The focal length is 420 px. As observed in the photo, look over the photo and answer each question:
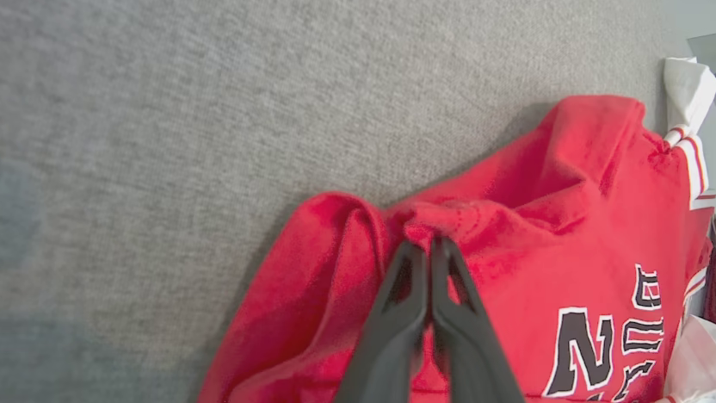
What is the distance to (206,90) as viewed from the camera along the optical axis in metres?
0.09

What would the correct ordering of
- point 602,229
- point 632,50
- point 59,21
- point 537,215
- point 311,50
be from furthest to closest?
point 632,50 → point 602,229 → point 537,215 → point 311,50 → point 59,21

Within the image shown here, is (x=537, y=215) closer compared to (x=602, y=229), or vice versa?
(x=537, y=215)

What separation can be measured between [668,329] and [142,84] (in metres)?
0.31

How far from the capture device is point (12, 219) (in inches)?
2.98

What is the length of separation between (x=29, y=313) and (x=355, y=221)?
67 millimetres

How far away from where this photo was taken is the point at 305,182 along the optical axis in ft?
0.35

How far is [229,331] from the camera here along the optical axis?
0.10 m

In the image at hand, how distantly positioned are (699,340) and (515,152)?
0.26 meters

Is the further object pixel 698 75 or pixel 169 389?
pixel 698 75

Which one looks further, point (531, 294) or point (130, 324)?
point (531, 294)

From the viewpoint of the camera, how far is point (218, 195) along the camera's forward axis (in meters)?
0.10

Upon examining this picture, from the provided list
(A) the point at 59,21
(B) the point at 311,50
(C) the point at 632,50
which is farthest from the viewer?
(C) the point at 632,50

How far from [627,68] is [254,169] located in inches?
9.33

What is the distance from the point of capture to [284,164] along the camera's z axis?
103mm

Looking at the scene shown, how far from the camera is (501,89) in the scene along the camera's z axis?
154mm

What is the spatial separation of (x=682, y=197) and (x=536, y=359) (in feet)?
0.59

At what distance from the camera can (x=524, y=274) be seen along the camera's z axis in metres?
0.14

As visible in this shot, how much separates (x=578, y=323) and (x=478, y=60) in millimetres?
119

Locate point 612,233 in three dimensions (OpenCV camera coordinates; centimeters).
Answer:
(11.8, 1.5, 18.2)

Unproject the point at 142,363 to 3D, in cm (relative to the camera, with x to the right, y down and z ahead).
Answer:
(-4.3, 3.3, 8.8)

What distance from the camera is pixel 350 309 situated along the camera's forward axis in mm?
107

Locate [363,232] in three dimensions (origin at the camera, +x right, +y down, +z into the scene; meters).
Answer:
(0.002, 0.008, 0.111)
